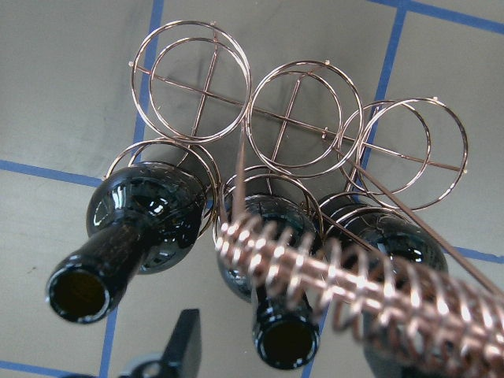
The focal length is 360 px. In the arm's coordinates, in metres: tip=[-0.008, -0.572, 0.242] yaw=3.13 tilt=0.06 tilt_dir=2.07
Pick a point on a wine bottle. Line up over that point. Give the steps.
Wine bottle: at (146, 210)
Going straight down, the gripper lands at: (281, 323)
Error right in the picture ≈ -0.073 m
Error up in the picture ≈ 0.039 m
Picture right, in the arm's axes = (cos(yaw), sin(yaw)) = (cos(3.13), sin(3.13)) = (-1.000, 0.012)
Picture up, in the arm's axes = (-sin(yaw), cos(yaw)) = (-0.012, -1.000)
Move = error right × picture right + error up × picture up = -0.073 × (-1.000, 0.012) + 0.039 × (-0.012, -1.000) = (0.073, -0.040) m
New position = tip + move = (-0.008, -0.572) + (0.073, -0.040) = (0.065, -0.612) m
Distance to move = √(0.073² + (-0.040)²) = 0.083 m
Lined up already (within 0.02 m)? 0.083 ≥ 0.02, so no
